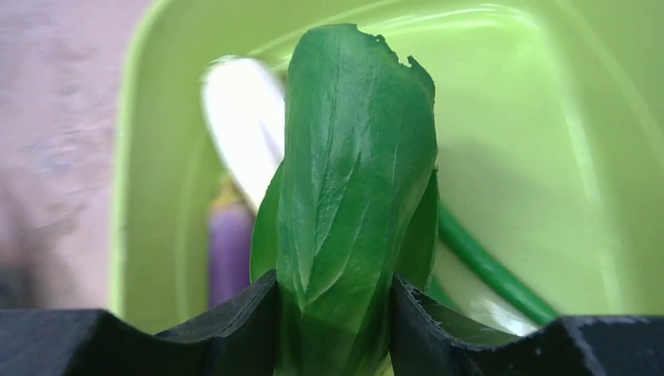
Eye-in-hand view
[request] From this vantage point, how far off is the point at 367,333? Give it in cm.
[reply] About 10.3cm
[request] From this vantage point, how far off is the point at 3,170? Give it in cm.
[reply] About 35.3cm
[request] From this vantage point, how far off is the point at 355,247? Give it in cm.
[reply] About 9.6cm
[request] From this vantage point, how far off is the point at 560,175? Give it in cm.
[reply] About 19.1cm
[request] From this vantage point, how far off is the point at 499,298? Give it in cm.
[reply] About 19.0cm
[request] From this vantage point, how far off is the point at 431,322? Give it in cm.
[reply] About 8.1cm
